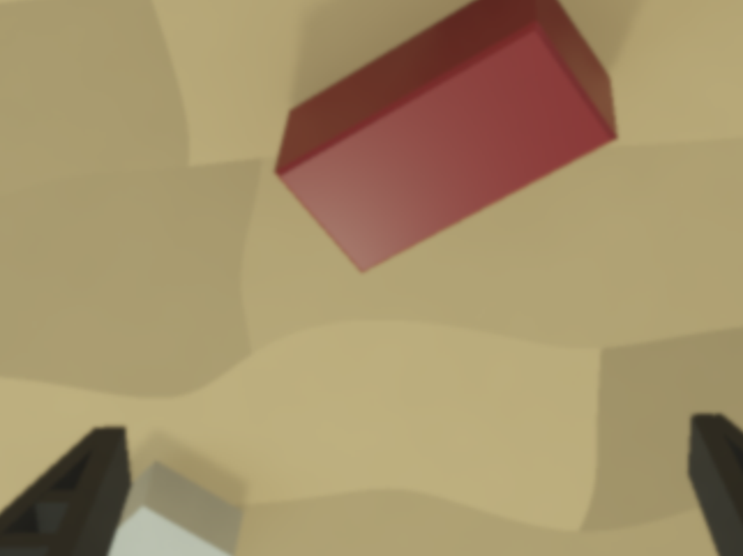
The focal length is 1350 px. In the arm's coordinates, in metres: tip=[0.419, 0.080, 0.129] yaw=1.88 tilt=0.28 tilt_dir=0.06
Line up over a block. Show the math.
Block: at (448, 123)
Spot straight below the gripper: (443, 5)
Offset right in the image ≈ 0.002 m
Offset up in the image ≈ -0.011 m
Image right, in the arm's axes = (cos(yaw), sin(yaw)) = (cos(1.88), sin(1.88)) = (-0.304, 0.953)
Image up, in the arm's axes = (-sin(yaw), cos(yaw)) = (-0.953, -0.304)
Move = offset right × image right + offset up × image up = 0.002 × (-0.304, 0.953) + (-0.011) × (-0.953, -0.304) = (0.010, 0.005) m
Target = tip + move = (0.419, 0.080) + (0.010, 0.005) = (0.429, 0.085) m
Distance to move = √(0.010² + 0.005²) = 0.011 m
Lined up to begin with (within 0.02 m)? 0.011 < 0.02, so yes
